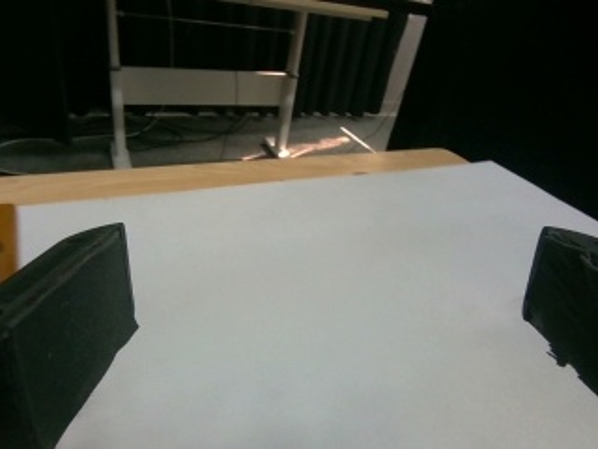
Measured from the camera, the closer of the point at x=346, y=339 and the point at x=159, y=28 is the point at x=346, y=339.
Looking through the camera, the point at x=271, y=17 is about 203 cm away.
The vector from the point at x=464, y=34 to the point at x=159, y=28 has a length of 126 cm.
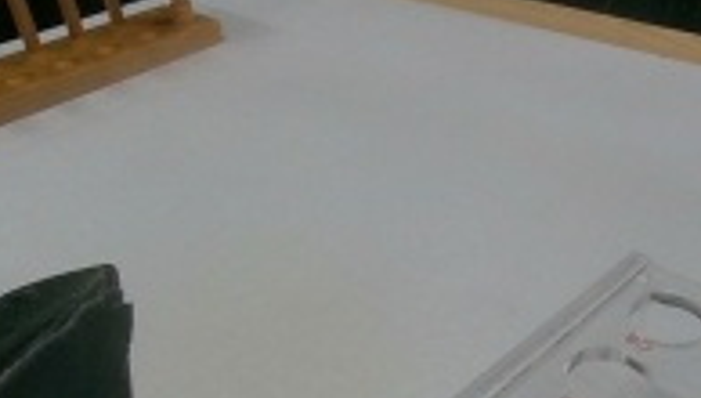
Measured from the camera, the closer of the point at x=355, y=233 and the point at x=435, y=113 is the point at x=355, y=233.
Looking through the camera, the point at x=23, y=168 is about 42 cm away.
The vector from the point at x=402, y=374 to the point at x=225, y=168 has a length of 18 cm.
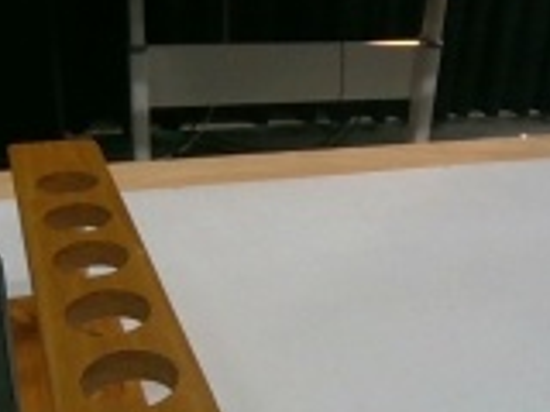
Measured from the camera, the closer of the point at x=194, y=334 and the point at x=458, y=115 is the point at x=194, y=334.
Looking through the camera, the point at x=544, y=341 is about 34 cm away.
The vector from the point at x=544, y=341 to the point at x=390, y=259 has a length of 10 cm.
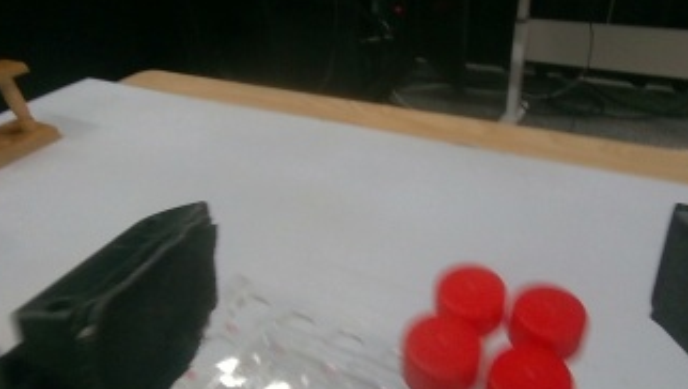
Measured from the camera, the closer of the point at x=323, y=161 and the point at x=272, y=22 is the point at x=323, y=161.
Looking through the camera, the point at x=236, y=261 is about 34 cm away.
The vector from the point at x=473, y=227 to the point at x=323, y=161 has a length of 17 cm.
